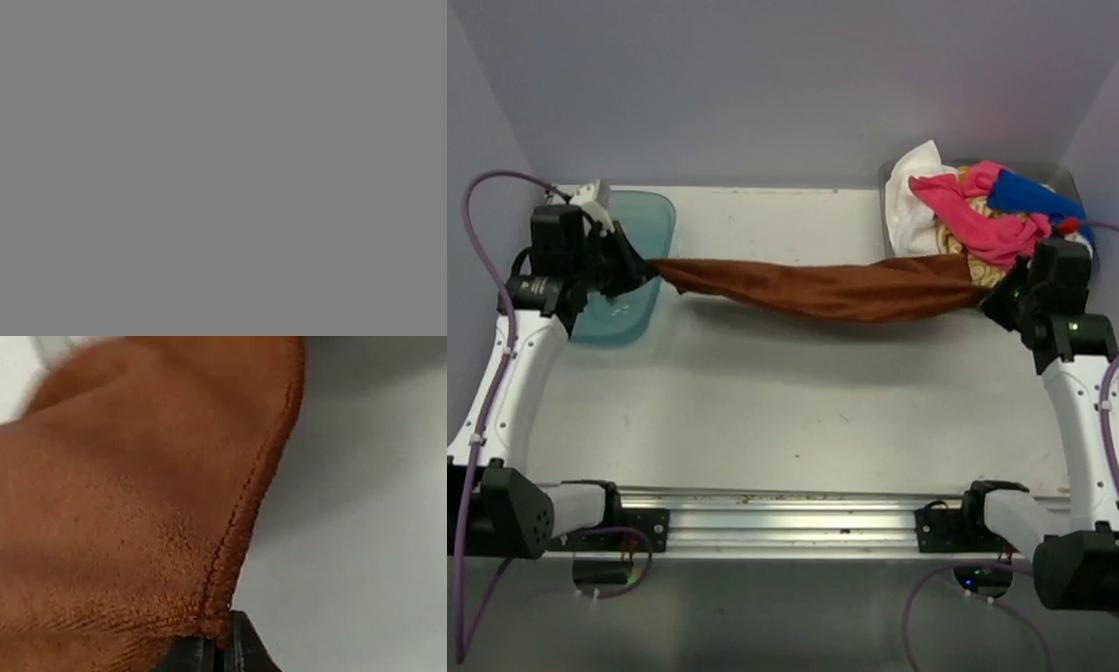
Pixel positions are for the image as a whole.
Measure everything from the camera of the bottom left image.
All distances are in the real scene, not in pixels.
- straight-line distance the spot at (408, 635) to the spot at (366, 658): 28 millimetres
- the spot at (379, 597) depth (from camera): 370 millimetres
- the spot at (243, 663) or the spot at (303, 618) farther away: the spot at (303, 618)
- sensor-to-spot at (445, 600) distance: 355 millimetres
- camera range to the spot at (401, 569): 366 millimetres
